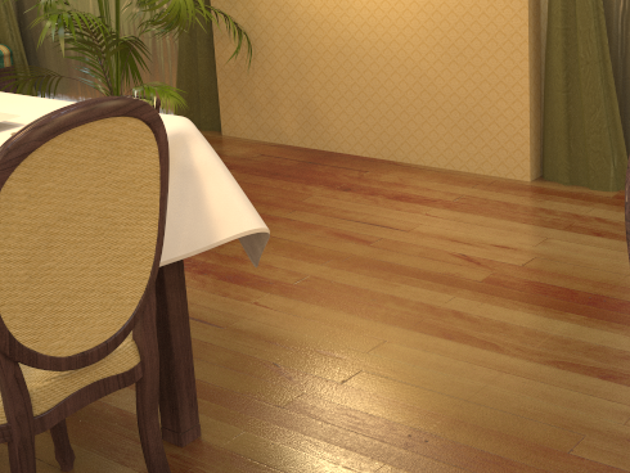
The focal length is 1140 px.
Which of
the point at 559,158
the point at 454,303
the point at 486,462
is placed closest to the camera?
the point at 486,462

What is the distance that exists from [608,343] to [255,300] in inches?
41.8

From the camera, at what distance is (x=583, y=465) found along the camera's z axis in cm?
250

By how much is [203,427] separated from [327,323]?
64cm

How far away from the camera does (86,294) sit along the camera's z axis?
1.99 m

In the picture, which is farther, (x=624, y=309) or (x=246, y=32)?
(x=246, y=32)

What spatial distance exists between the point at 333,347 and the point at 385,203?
1244mm

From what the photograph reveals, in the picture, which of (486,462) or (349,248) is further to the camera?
(349,248)

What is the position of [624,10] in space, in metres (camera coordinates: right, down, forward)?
(1.15, -0.84, 4.16)

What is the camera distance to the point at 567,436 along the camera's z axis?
262 cm

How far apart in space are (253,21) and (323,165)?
0.78m

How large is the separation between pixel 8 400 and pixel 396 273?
187 centimetres

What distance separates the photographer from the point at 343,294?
11.4 ft

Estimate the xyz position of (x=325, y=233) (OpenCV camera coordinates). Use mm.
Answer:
(39, -13, 4016)

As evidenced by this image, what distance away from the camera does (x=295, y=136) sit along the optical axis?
5.14 metres

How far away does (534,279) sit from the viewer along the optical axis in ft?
11.5

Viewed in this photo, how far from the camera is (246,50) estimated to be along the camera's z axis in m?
5.17

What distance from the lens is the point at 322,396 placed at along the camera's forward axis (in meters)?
2.88

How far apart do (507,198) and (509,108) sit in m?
0.38

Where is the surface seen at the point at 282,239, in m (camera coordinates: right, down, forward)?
(-0.11, 0.01, 3.98)

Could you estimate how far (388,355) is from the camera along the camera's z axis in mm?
3070

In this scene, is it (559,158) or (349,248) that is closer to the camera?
(349,248)

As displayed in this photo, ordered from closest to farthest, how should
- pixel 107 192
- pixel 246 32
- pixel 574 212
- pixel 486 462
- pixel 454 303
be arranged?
pixel 107 192, pixel 486 462, pixel 454 303, pixel 574 212, pixel 246 32
